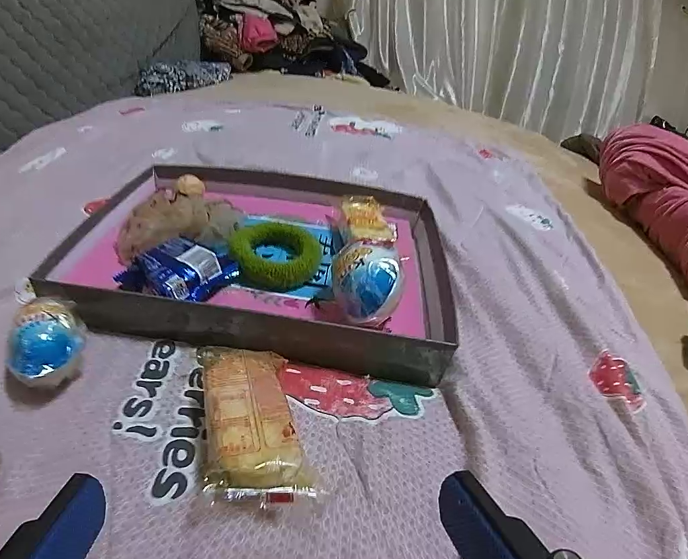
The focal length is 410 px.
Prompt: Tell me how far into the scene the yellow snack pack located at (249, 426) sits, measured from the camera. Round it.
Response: The camera is 7 inches from the yellow snack pack located at (249, 426).

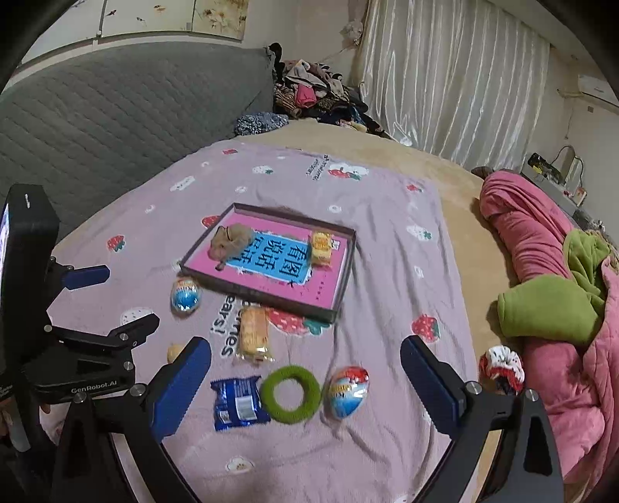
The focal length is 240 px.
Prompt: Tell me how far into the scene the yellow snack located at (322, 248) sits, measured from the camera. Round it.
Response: The camera is 19 inches from the yellow snack located at (322, 248).

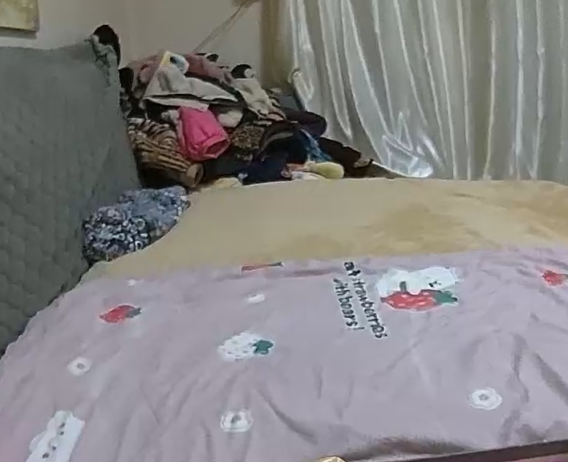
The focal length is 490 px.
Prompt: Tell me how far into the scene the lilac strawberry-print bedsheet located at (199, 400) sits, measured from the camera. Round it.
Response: The camera is 21 inches from the lilac strawberry-print bedsheet located at (199, 400).

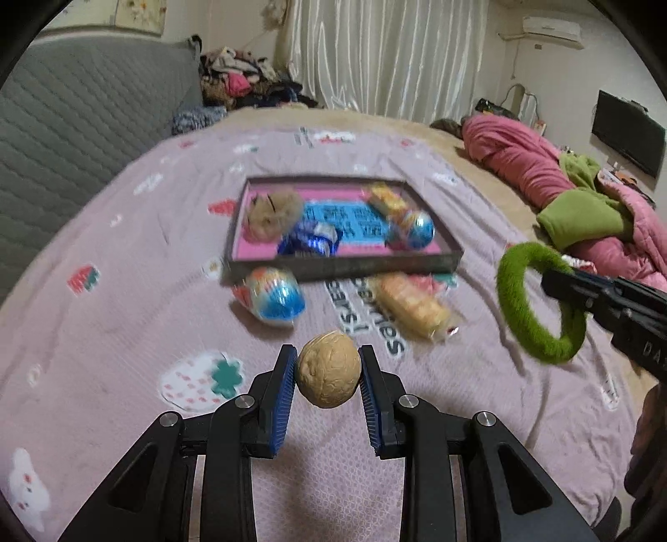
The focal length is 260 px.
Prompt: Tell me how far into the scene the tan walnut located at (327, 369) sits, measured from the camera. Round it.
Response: The camera is 4 inches from the tan walnut located at (327, 369).

